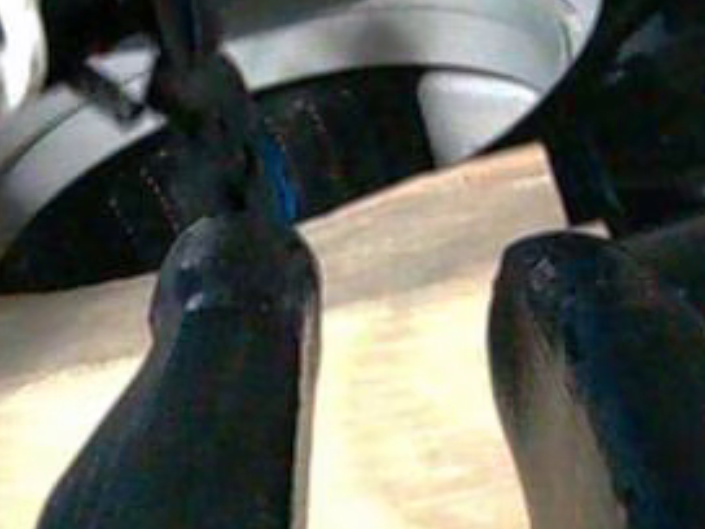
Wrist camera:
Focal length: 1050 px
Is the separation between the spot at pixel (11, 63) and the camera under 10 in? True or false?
False
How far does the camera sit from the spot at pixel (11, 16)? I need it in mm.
336 mm
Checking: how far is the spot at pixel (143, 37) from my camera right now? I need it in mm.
385 mm
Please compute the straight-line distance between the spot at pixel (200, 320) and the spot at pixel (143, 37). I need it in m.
0.325 m
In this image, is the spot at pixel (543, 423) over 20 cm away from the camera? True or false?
False
